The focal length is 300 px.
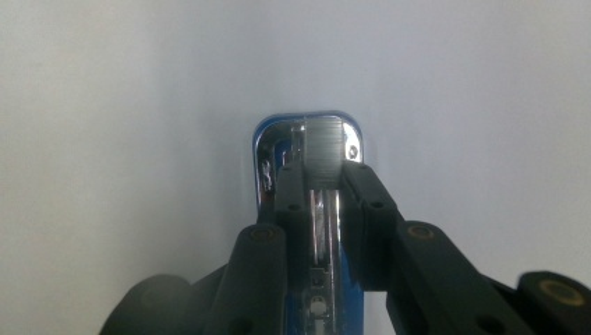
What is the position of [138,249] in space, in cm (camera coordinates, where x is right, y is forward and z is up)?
(-8.8, 17.1, -4.6)

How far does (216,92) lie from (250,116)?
2.2 cm

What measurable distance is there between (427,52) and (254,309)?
156 mm

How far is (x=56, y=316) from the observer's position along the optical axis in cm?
17.7

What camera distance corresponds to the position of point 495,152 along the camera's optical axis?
0.16 m

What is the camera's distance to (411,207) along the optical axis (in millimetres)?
166

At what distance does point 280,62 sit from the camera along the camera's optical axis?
160 mm

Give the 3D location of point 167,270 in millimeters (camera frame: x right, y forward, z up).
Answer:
(-72, 172, -58)

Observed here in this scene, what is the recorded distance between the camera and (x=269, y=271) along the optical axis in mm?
57

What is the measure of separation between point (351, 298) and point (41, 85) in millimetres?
202

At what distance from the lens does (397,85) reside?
0.16 meters

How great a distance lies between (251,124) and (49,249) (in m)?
0.14

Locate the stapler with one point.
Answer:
(307,150)

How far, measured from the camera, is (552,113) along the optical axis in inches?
6.26

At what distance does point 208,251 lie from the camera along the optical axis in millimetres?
170

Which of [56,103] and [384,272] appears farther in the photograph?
[56,103]

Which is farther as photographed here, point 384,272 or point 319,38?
point 319,38
